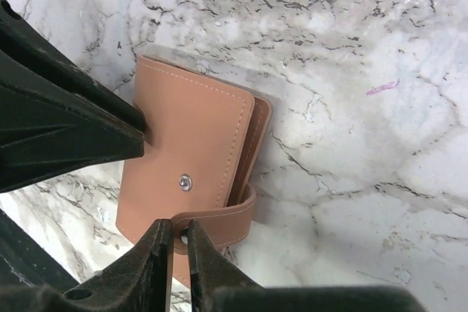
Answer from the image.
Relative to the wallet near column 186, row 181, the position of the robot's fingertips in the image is lower.
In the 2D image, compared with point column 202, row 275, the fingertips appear higher.
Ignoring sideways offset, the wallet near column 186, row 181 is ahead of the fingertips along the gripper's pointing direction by 1.3 inches.
